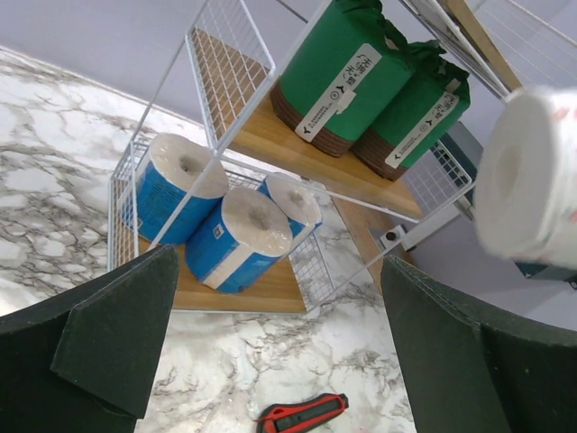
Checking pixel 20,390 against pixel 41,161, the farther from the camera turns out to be pixel 41,161.
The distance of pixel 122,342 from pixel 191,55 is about 0.319 m.
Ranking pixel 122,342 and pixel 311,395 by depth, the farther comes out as pixel 311,395.
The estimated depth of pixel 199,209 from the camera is 0.433 m.
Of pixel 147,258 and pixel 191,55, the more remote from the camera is pixel 191,55.
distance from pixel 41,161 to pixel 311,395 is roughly 0.474 m
